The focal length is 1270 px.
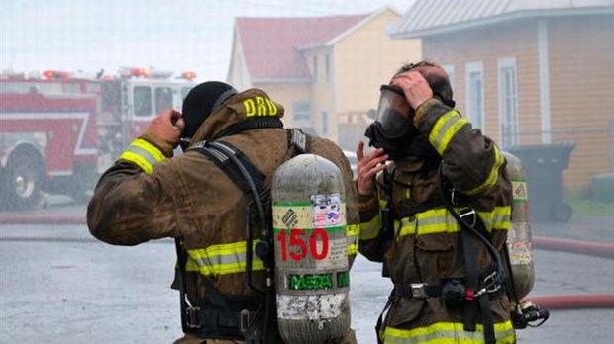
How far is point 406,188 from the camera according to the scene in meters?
4.03

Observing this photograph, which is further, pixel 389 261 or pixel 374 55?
pixel 374 55

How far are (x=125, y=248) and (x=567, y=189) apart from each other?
353 inches

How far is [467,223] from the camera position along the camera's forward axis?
3.91 m

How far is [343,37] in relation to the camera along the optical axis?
154ft

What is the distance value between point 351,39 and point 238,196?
145ft

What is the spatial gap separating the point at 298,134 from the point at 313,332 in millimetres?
664

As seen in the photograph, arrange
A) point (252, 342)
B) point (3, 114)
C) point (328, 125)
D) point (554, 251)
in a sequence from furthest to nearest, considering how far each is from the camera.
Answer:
point (328, 125), point (3, 114), point (554, 251), point (252, 342)

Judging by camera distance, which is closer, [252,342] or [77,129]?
[252,342]

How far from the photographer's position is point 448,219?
12.9 feet

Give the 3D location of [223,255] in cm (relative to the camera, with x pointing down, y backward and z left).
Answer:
(23, -355, 23)

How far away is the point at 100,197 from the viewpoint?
349cm

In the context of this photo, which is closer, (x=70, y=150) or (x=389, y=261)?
(x=389, y=261)

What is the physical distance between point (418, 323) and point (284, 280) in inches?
25.6

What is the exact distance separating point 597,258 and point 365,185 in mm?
9336

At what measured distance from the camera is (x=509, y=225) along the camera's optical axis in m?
4.07

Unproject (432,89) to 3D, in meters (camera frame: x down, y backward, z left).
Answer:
(-0.26, -4.04, -0.40)

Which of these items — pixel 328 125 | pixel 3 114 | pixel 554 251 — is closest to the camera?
pixel 554 251

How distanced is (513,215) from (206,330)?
1.30 meters

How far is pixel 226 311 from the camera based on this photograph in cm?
357

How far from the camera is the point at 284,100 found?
47344 mm

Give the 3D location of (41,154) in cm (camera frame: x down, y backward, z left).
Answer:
(-31, -2291, 480)

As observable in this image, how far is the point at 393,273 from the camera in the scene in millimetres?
4027
